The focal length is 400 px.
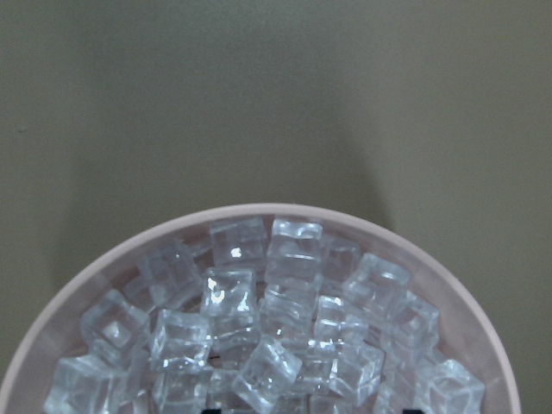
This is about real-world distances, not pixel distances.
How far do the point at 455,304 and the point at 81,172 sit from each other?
204 mm

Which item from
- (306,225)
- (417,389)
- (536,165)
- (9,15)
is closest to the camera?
(306,225)

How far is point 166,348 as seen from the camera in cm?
18.5

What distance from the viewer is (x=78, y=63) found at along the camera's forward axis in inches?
8.71

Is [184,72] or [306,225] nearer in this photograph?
[306,225]

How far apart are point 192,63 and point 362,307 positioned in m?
0.160

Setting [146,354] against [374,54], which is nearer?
[146,354]

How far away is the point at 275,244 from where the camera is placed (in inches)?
6.72

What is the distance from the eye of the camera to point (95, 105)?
22.4 centimetres

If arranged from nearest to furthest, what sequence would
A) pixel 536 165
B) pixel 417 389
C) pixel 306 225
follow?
pixel 306 225
pixel 417 389
pixel 536 165

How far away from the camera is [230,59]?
226 mm

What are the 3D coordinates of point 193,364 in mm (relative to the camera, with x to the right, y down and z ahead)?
(-40, 75, 189)

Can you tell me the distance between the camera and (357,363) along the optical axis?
19.5cm

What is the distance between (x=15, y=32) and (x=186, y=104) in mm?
99

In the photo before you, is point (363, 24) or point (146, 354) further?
point (363, 24)

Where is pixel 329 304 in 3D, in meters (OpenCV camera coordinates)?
(0.024, 0.046, 0.187)

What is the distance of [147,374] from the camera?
18.7 cm

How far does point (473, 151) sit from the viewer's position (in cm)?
24.2

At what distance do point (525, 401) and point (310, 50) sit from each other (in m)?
0.266

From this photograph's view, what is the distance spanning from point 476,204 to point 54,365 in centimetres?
24.0

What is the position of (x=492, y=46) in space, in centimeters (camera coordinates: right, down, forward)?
(12.7, -9.4, 23.4)

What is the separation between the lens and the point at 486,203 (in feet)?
0.808

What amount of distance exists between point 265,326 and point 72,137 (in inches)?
5.93
